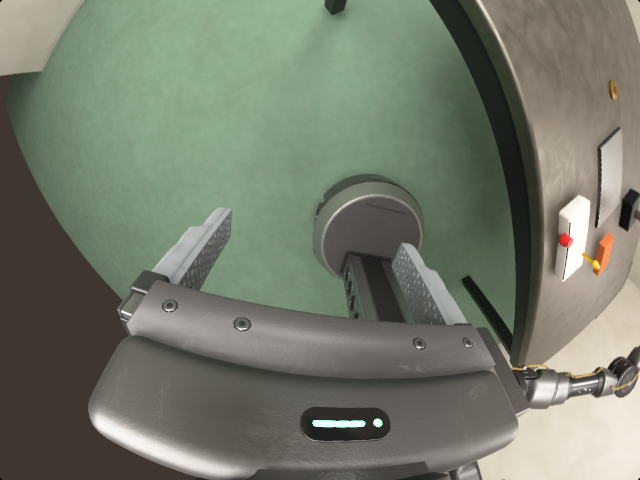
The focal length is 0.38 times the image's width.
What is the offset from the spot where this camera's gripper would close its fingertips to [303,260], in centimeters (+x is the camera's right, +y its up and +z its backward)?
(-9.5, -12.1, -125.1)

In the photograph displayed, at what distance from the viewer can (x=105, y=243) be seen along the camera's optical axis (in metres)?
1.305

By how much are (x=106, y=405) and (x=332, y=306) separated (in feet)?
5.340

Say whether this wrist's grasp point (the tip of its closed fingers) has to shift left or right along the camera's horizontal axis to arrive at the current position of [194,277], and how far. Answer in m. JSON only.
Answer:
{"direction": "left", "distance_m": 0.052}

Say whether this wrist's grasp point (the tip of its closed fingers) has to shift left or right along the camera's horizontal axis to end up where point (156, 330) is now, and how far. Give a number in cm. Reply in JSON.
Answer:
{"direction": "left", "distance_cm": 3.8}

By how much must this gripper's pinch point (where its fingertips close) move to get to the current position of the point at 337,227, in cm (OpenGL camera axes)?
(7.7, 5.3, -87.0)

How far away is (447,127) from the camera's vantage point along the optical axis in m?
1.037

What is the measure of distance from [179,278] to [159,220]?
149.7 centimetres

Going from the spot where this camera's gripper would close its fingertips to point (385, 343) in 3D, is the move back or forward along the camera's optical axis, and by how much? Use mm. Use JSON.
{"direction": "back", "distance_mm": 92}

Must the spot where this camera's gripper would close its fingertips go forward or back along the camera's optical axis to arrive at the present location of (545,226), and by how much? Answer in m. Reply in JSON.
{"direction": "forward", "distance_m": 0.216}

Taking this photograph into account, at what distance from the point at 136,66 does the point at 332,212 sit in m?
1.360

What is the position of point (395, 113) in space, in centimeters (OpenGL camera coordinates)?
(36.6, 61.3, -101.4)

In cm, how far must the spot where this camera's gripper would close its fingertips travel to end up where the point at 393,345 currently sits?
10.0

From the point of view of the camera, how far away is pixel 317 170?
1.151 meters

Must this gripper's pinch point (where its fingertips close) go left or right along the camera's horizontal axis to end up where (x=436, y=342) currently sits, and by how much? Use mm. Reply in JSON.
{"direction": "right", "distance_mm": 38}

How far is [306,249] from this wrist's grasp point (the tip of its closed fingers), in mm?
1219

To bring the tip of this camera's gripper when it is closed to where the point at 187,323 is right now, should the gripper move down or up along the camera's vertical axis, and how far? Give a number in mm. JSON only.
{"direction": "down", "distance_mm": 21}

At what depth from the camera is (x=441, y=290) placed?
0.113m

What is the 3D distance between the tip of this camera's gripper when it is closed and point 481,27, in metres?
0.441

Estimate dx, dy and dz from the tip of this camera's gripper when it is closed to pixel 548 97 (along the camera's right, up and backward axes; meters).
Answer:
(0.421, 0.261, -0.086)
